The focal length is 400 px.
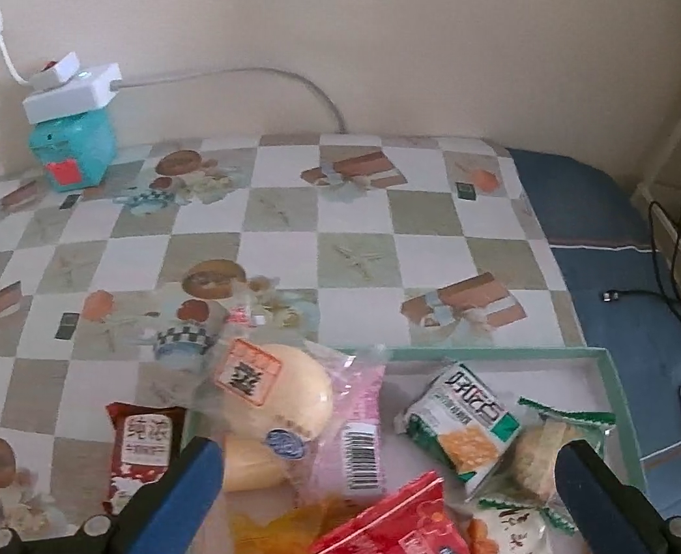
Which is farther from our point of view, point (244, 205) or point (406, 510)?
point (244, 205)

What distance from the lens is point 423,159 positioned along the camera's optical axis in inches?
16.27

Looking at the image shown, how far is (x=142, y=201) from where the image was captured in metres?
0.364

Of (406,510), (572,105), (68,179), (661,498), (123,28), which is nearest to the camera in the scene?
(406,510)

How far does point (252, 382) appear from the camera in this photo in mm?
186

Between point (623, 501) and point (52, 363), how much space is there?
0.349 metres

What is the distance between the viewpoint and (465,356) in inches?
10.01

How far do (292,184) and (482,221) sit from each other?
18.7cm

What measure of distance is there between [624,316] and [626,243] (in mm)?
118

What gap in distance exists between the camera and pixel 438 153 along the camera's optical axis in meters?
0.421

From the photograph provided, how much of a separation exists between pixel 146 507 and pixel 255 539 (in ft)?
0.403

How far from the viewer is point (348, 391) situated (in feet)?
0.719

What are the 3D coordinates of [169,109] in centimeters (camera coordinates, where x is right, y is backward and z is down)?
(-19.7, -39.8, -19.3)

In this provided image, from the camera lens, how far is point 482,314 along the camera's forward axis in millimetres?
299

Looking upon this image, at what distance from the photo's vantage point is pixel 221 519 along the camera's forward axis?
19.7 centimetres

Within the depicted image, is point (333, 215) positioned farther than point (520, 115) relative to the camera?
No

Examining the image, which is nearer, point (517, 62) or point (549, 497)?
point (549, 497)

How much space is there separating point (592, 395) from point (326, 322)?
213mm

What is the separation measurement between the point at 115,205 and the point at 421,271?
30.8cm

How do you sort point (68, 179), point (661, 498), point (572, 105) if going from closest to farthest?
point (661, 498), point (68, 179), point (572, 105)

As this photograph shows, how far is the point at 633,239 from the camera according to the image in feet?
1.251

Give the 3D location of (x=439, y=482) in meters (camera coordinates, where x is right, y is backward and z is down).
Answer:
(0.048, -0.178, 0.103)

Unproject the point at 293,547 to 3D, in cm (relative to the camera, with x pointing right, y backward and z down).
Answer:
(-2.5, -15.5, 12.4)
